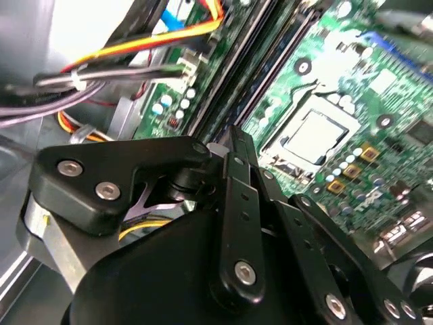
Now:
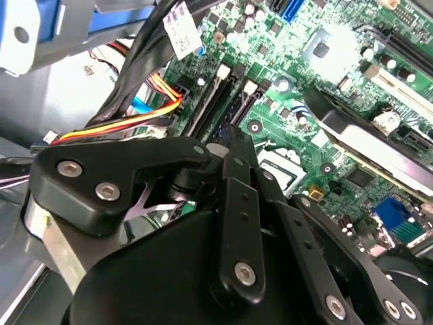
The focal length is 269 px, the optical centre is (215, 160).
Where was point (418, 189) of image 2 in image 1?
out of view
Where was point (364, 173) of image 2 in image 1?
[429, 127]
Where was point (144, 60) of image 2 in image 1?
out of view
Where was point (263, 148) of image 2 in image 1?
[312, 94]
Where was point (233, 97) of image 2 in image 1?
[281, 25]
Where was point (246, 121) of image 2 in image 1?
[293, 59]
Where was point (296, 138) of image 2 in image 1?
[352, 81]
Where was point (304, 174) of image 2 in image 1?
[358, 128]
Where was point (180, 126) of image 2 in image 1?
[213, 67]
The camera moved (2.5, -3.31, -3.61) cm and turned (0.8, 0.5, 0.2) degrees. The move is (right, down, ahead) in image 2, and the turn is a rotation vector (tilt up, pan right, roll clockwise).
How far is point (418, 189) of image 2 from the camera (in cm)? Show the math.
Same point in image 1: out of view, so can't triangulate
Estimated depth ≈ 15.1 cm
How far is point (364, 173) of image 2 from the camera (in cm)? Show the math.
Same point in image 1: (429, 127)
Lens distortion: small
Without the rotation = (429, 127) rotated by (-0.8, -0.5, -0.2) degrees = (425, 130)
Disparity in x = 425 - 364 = 61 px
Pixels from centre = 425 - 215 = 210 px
Depth = (focal length · move right - pixels from centre · move ahead) / disparity = (269 · 2.5 - 210 · (-3.61)) / 61 = (672.5 - (-758.1)) / 61 = 1430.6 / 61 = 23.5 cm
